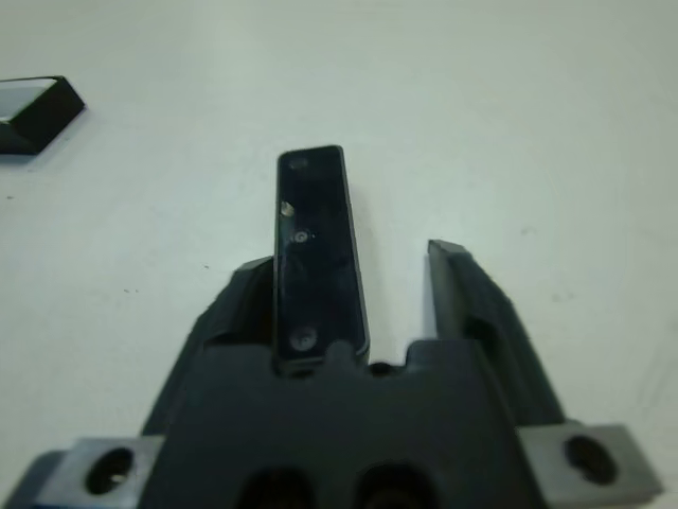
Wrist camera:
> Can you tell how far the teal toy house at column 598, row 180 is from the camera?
No teal toy house in this image.
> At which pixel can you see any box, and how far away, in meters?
column 53, row 110, 0.189 m
